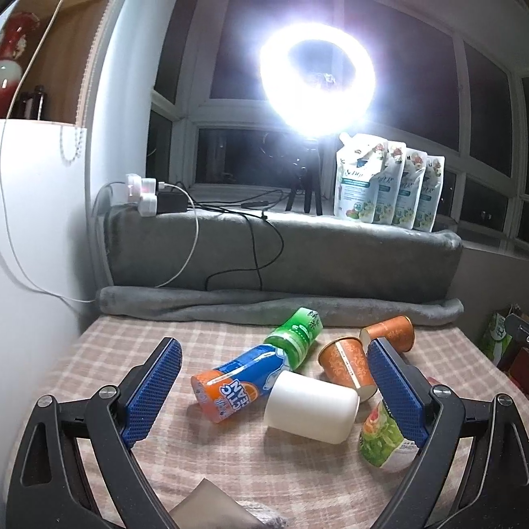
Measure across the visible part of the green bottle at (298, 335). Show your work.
Real span ≈ 5.3 cm
Endpoints: (285, 322), (310, 346)
Span in the image = √((310 − 285)² + (346 − 322)²) = 35 px
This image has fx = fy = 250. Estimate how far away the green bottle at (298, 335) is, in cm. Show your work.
Depth = focal length × real span / span in the image = 250 × 5.3 / 35 = 37.9 cm
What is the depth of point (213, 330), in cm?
44.3
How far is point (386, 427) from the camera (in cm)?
19.7
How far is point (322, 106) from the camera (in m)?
0.47
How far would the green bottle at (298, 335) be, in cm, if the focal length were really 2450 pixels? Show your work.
Depth = focal length × real span / span in the image = 2450 × 5.3 / 35 = 371.0 cm
